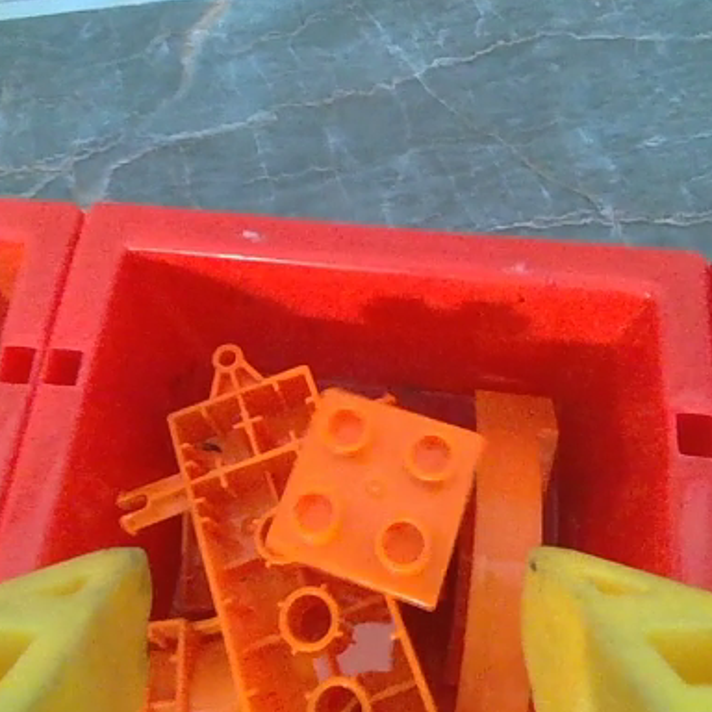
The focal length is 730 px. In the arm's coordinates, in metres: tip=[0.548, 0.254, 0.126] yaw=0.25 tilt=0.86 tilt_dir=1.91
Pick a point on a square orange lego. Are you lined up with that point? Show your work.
Square orange lego: pixel (371, 507)
Where the gripper would land if lowered vertically: (359, 591)
Offset right in the image ≈ 0.003 m
Offset up in the image ≈ 0.015 m
Image right, in the arm's axes = (cos(yaw), sin(yaw)) = (cos(0.25), sin(0.25)) = (0.969, 0.247)
Image up, in the arm's axes = (-sin(yaw), cos(yaw)) = (-0.247, 0.969)
Move = offset right × image right + offset up × image up = 0.003 × (0.969, 0.247) + 0.015 × (-0.247, 0.969) = (-0.001, 0.015) m
Target = tip + move = (0.548, 0.254) + (-0.001, 0.015) = (0.547, 0.269) m
Distance to move = √((-0.001)² + 0.015²) = 0.015 m
Lined up (within 0.02 m)? 0.015 < 0.02, so yes
